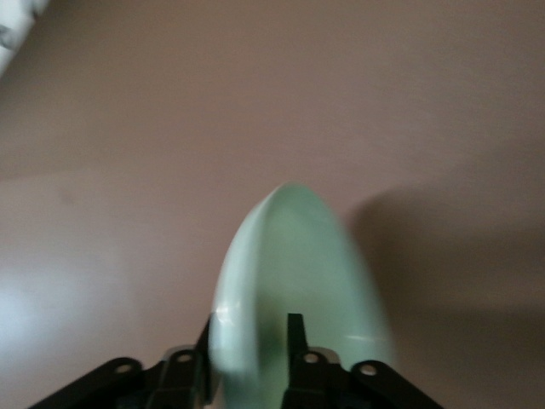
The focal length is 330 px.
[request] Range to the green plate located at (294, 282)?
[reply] About 19.8 centimetres
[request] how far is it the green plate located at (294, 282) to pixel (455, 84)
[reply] About 16.6 centimetres
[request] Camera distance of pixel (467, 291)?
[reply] About 22.5 centimetres
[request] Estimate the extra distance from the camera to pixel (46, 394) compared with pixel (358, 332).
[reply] About 38.3 centimetres
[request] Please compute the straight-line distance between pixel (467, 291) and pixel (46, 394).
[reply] About 74.1 centimetres
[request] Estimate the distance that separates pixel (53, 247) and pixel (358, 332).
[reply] About 53.0 centimetres
